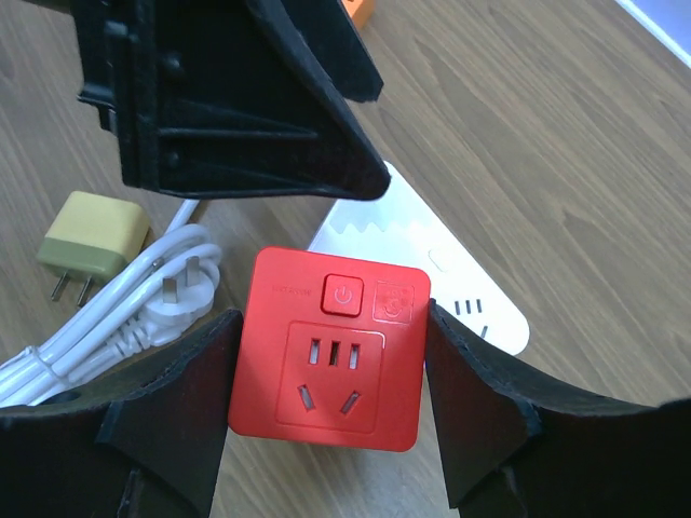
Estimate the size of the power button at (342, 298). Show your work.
Actual span ≈ 1.2 cm
Endpoints: (340, 314), (345, 276)
Apparent span = √((345 - 340)² + (314 - 276)²) = 38 px
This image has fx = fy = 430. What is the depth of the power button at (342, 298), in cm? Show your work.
Distance from the camera = focal length × actual span / apparent span = 430 × 1.2 / 38 = 13.6 cm
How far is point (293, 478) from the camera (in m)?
0.216
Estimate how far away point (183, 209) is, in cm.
25.7
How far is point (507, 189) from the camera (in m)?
0.309
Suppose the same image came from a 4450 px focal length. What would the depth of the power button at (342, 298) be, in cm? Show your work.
Distance from the camera = focal length × actual span / apparent span = 4450 × 1.2 / 38 = 140.5 cm
